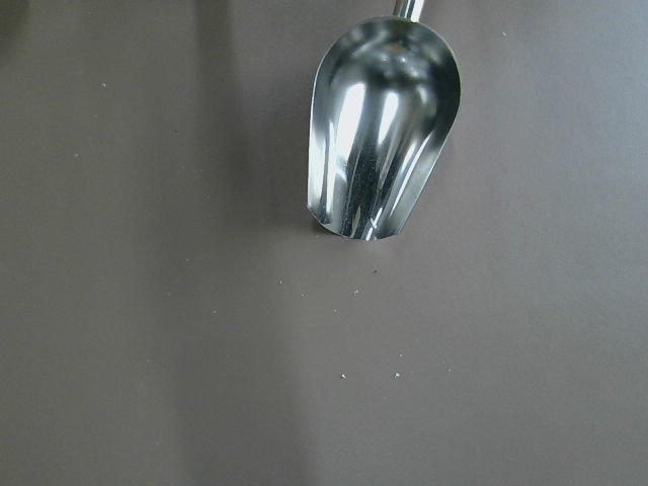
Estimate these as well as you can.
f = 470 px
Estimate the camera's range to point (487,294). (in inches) About 13.5 inches
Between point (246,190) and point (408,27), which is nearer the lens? Point (408,27)
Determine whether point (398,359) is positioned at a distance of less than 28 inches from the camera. Yes
